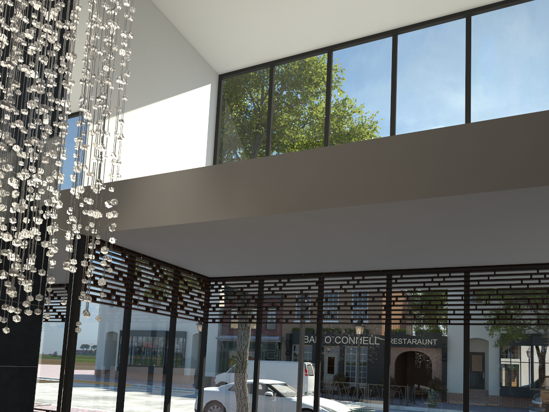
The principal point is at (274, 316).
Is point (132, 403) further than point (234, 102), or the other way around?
point (234, 102)

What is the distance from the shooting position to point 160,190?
4.24 meters

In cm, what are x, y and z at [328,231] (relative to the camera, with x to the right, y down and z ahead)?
(48, -76, 410)

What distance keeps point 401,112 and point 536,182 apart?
3.31 metres

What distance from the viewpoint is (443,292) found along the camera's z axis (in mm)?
5309

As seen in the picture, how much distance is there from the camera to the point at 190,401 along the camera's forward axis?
635 cm

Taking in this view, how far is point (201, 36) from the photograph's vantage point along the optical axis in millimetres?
6220

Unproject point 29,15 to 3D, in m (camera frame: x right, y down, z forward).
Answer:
(-2.20, -2.71, 4.15)

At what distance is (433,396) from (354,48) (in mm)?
4618

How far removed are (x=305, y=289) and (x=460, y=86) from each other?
303 cm

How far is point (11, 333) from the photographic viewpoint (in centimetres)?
400

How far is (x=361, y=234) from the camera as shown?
4132 mm

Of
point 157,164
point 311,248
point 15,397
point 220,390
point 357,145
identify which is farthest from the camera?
point 220,390

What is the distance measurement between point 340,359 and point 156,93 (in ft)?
13.2

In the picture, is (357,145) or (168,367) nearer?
(357,145)

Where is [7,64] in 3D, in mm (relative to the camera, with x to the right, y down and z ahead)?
(-1335, -1263, 2314)

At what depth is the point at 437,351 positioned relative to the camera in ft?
17.3

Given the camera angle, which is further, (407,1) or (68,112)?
(407,1)

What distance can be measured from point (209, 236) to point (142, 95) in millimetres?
2324

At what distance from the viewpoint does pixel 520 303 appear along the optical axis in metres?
4.89

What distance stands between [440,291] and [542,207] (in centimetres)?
204

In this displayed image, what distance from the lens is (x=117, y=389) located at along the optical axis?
5.12m

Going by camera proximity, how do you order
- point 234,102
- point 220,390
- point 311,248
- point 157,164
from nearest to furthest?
point 311,248 < point 157,164 < point 220,390 < point 234,102
